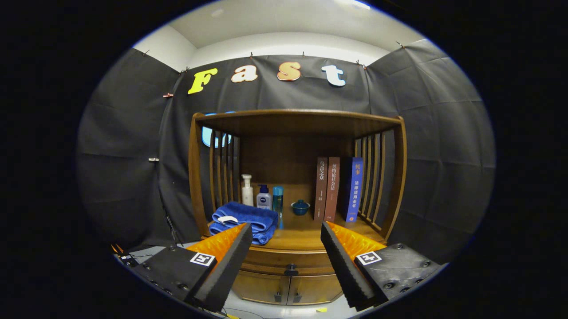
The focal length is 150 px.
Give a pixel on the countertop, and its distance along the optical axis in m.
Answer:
(301, 235), 0.390 m

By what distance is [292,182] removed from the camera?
657 mm

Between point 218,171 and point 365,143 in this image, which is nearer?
point 218,171

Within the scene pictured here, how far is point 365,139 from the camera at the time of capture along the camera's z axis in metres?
0.52

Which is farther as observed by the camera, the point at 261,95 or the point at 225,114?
the point at 261,95

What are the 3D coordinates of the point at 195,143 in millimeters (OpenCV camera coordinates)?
(-240, -65, 322)

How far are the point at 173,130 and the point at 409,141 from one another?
1836 mm

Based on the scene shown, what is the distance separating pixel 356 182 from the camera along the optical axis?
0.45 m

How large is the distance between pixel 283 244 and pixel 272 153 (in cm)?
45.0

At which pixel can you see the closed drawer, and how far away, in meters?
[290,258], 0.297 meters

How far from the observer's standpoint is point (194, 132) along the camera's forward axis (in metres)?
0.32

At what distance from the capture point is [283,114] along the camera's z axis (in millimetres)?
302

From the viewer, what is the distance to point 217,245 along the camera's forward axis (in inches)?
3.47

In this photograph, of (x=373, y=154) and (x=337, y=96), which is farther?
(x=337, y=96)

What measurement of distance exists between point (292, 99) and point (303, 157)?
691 millimetres

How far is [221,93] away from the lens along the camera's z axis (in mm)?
1030

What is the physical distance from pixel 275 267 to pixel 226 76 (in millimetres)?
1578

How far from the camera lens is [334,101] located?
3.460 feet

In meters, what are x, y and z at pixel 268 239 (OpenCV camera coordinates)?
(-0.049, 0.229, 0.346)
